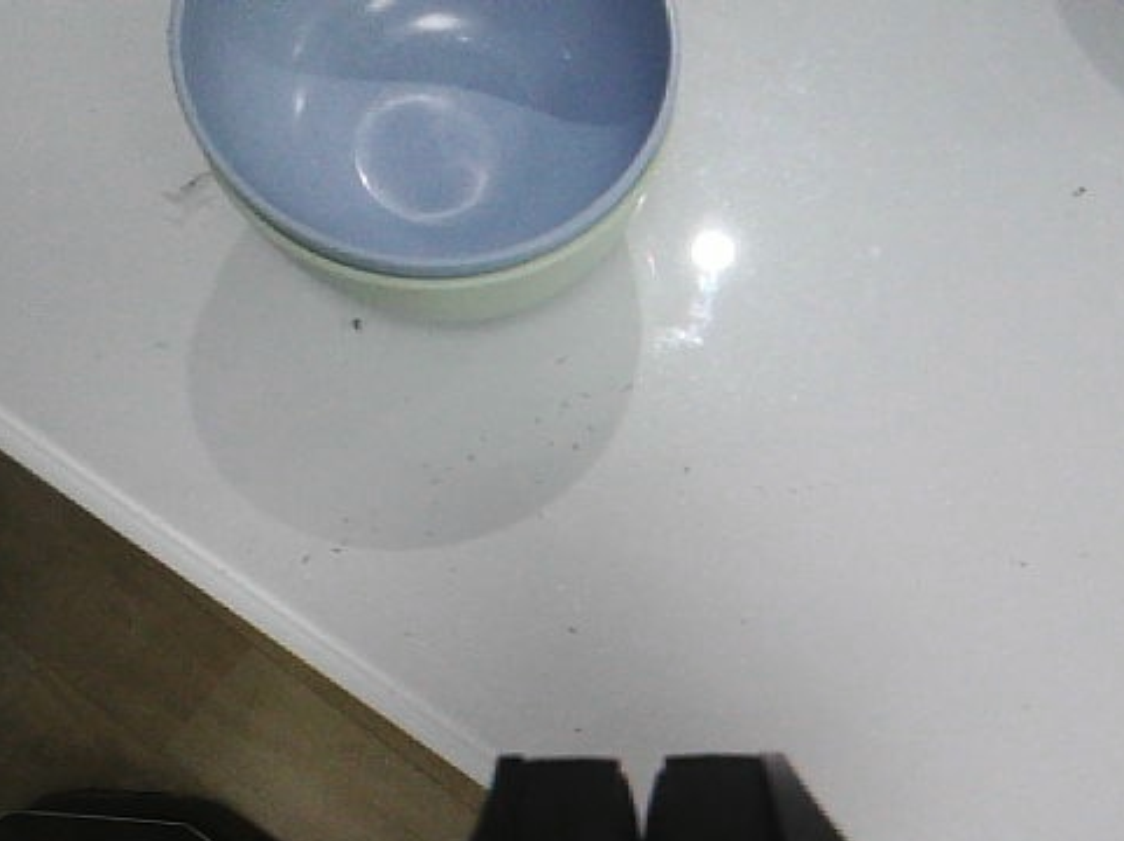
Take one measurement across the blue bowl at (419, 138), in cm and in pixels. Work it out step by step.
Physical size ≈ 12.2 cm
Opposite edges: (197, 138), (662, 138)
Size in pixels = 662 − 197 = 465 px
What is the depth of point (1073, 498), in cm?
35.5
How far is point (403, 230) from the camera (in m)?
0.359
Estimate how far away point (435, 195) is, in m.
0.367
